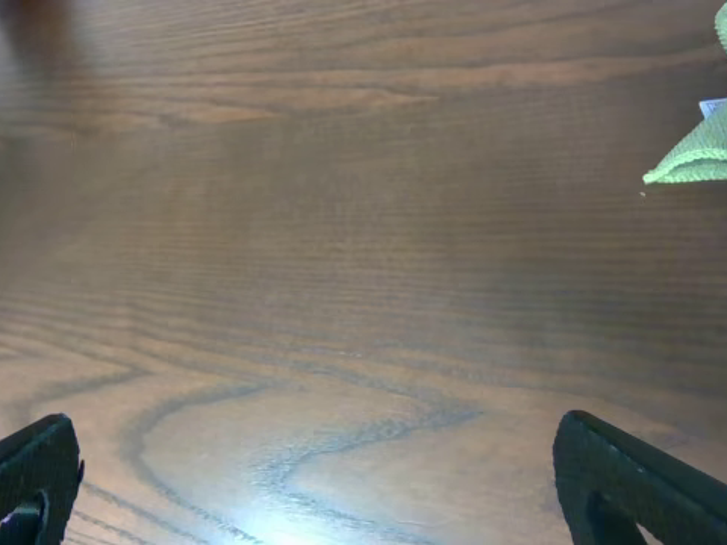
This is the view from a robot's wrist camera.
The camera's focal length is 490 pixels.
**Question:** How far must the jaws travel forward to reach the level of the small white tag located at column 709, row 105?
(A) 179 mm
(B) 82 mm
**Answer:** A

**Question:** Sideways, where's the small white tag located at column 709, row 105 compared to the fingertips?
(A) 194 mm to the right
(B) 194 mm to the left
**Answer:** A

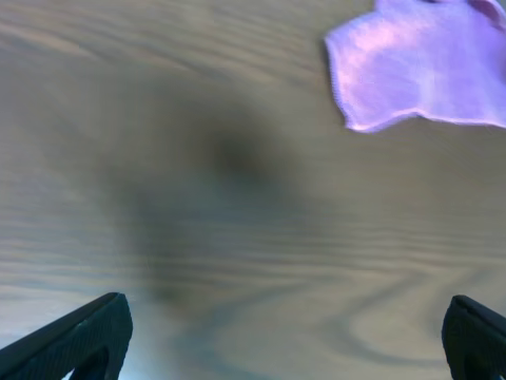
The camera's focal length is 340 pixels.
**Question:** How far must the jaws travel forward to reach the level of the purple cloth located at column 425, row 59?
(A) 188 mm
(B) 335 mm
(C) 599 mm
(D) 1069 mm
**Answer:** B

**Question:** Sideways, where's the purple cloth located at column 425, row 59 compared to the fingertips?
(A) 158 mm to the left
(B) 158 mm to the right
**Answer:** B

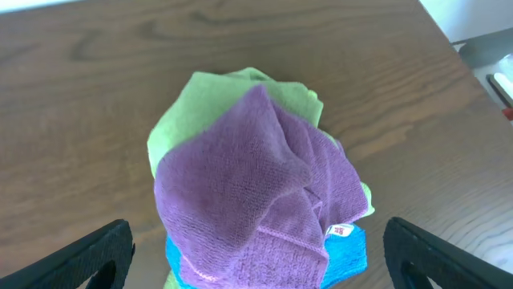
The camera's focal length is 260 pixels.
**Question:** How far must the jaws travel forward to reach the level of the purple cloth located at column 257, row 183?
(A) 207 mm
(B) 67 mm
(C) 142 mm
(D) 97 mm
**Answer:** B

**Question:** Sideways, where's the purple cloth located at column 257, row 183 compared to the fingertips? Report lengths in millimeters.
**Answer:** 2 mm to the right

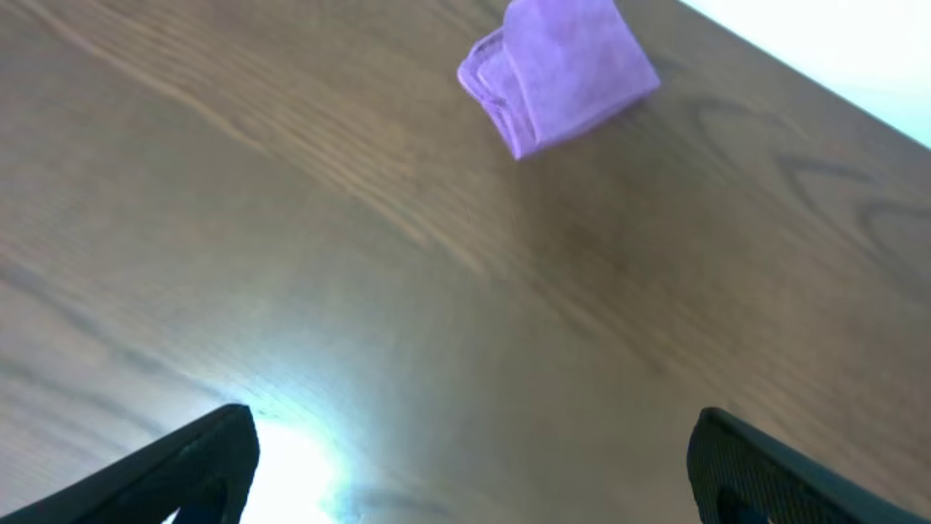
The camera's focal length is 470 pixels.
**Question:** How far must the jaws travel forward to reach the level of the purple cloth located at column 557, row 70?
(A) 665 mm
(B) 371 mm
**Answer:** B

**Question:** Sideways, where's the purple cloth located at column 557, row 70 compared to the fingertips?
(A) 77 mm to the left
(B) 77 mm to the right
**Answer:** B

